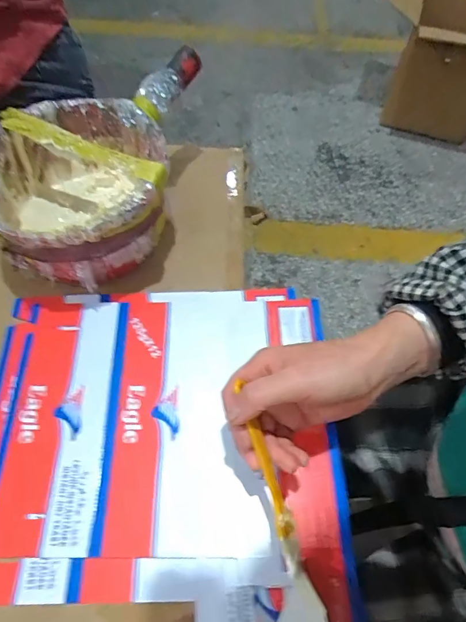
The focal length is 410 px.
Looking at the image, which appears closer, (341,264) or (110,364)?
(110,364)

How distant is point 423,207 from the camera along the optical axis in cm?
171.8

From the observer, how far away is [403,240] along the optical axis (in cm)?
164.1

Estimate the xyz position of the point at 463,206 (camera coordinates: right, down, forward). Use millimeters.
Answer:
(912, -407, 1732)

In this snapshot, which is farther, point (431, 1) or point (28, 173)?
point (431, 1)

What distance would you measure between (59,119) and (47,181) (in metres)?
0.069

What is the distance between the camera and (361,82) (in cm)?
238.5

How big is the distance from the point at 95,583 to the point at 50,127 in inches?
16.41

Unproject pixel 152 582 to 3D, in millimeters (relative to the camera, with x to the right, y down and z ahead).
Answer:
(-60, 203, 291)

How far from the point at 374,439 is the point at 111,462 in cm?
24.0

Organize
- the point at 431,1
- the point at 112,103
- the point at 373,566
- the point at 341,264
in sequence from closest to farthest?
1. the point at 373,566
2. the point at 112,103
3. the point at 341,264
4. the point at 431,1

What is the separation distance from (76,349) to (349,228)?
140.7 cm

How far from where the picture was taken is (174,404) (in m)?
0.370

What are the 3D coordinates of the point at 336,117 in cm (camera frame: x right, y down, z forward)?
(50.0, -93.1, 212.9)

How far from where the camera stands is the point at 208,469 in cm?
33.7

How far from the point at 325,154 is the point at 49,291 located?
1.743 m

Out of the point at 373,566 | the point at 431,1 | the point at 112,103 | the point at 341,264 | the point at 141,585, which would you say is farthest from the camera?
the point at 431,1

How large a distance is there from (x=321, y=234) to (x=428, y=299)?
4.395 feet

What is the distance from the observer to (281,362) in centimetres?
29.3

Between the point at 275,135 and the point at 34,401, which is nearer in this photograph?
the point at 34,401

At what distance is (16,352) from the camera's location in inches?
15.51

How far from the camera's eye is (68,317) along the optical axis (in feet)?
1.368

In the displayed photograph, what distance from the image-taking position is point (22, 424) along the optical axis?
35.3cm
